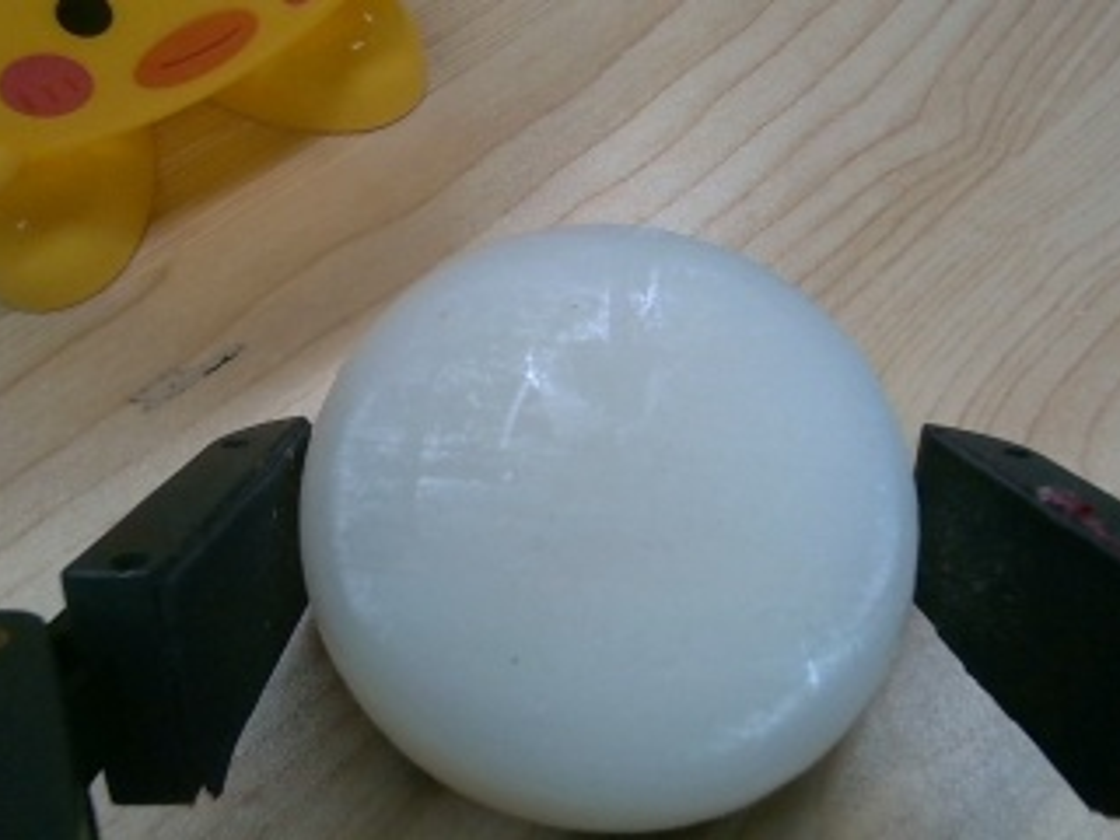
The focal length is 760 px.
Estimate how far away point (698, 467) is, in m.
0.075
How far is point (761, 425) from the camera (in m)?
0.076
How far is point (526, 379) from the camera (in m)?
0.078
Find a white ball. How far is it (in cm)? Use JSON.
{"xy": [610, 523], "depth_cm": 7.3}
